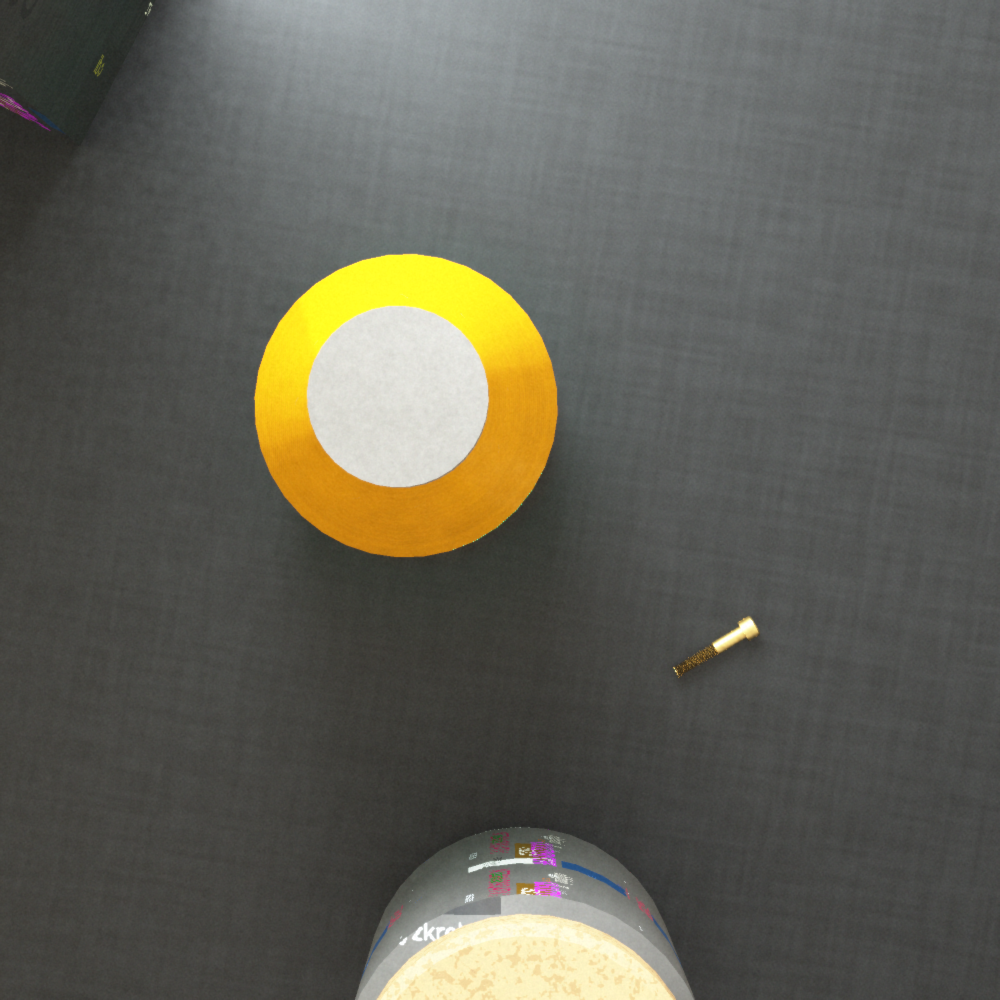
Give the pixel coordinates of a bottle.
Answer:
(406,405)

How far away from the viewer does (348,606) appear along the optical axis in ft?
2.215

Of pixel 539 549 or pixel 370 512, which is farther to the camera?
pixel 539 549

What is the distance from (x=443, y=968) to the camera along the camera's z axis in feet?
1.743

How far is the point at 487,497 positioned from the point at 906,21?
17.7cm

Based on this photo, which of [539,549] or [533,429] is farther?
[539,549]

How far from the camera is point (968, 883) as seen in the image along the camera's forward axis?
0.675m

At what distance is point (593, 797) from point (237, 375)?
0.385 feet

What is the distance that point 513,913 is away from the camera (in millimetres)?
548

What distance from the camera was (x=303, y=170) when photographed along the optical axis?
2.216 feet

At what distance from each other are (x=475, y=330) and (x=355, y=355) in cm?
3.3

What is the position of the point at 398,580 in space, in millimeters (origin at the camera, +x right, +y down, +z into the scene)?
(-22, 17, 675)

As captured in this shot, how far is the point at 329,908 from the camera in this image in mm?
675

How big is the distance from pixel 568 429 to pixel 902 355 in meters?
0.073

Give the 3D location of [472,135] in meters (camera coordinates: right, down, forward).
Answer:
(-0.006, -0.077, 0.676)

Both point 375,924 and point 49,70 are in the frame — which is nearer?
point 49,70

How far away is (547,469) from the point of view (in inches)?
26.59

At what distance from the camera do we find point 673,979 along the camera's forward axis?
55.0 centimetres
